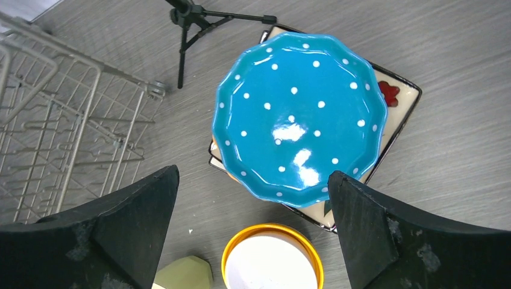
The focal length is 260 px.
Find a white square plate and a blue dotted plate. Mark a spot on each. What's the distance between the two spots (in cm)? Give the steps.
White square plate: pixel (404, 103), depth: about 31.0 cm
Blue dotted plate: pixel (298, 115), depth: about 30.8 cm
Difference in the image plane: about 12.9 cm
Depth difference = 31.0 - 30.8 = 0.2 cm
Total distance = sqrt(difference in the image plane^2 + depth difference^2) = sqrt(12.9^2 + 0.2^2) = 12.9 cm
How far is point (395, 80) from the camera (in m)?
0.312
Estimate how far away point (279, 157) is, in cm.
31.8
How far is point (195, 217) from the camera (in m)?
0.438
